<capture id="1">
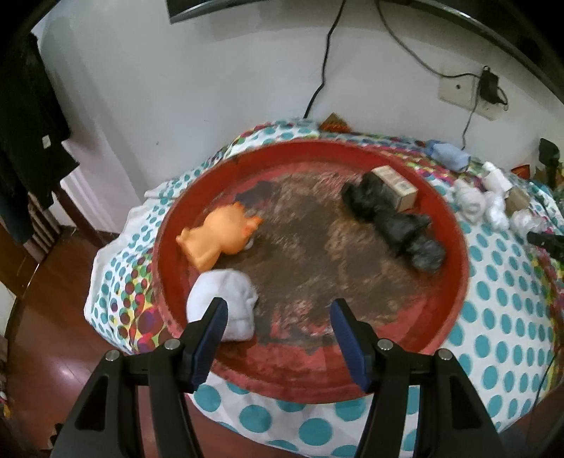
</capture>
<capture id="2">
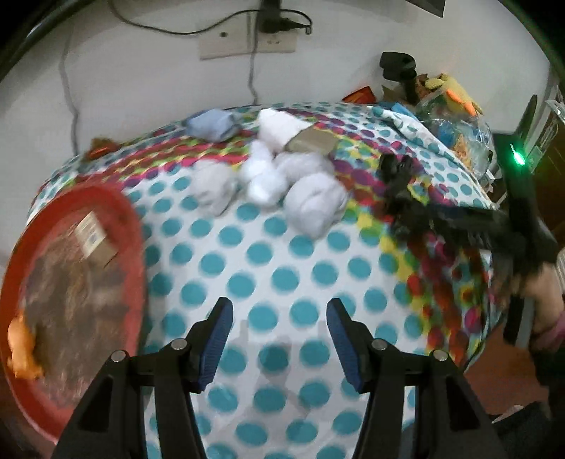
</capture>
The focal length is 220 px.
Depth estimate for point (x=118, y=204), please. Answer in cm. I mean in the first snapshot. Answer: 83.8
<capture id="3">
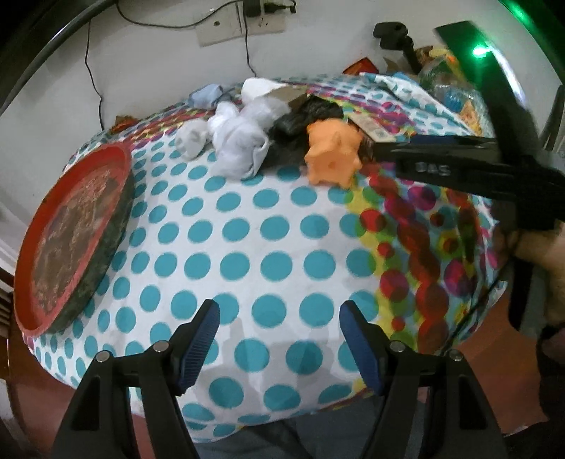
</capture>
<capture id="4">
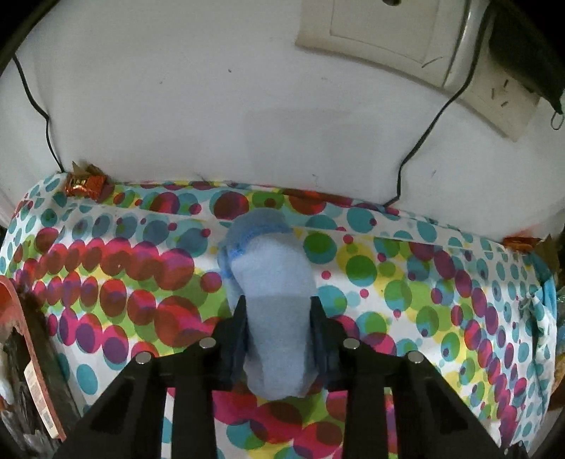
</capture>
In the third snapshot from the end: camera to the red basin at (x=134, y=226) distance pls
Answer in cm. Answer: 16.4
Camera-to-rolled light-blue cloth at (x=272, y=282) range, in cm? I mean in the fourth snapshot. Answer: 10.5
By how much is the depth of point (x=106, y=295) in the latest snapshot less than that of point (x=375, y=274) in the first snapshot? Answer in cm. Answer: 6.8
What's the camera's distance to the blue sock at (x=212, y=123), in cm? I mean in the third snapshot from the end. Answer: 26.4
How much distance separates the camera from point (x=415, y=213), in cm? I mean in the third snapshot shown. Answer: 17.6
